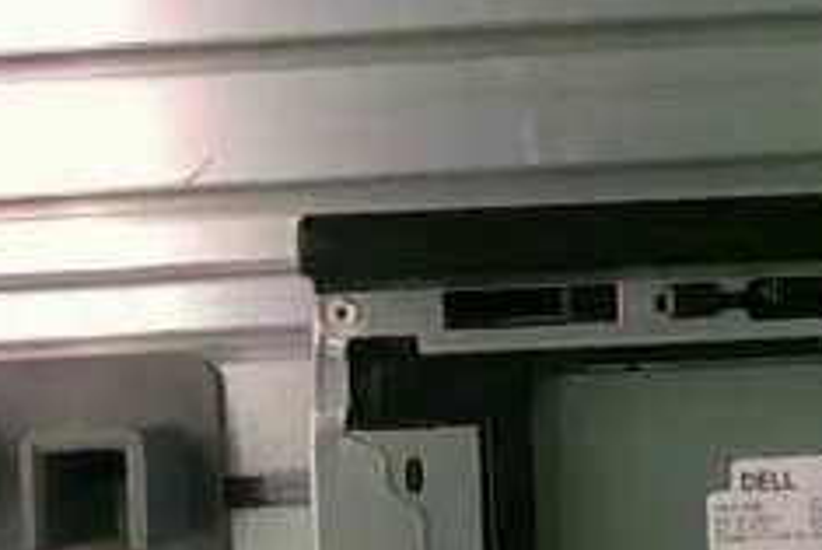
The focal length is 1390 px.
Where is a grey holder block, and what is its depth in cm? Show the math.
Location: (124, 488)
Opposite edges: (22, 492), (201, 492)
Size in pixels = 201 - 22 = 179 px
True size ~ 4.7 cm
Distance from the camera = focal length * true size / size in pixels = 1390 * 4.7 / 179 = 36.5 cm
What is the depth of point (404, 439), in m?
0.208
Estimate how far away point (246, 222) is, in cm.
37.9
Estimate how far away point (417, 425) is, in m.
0.208
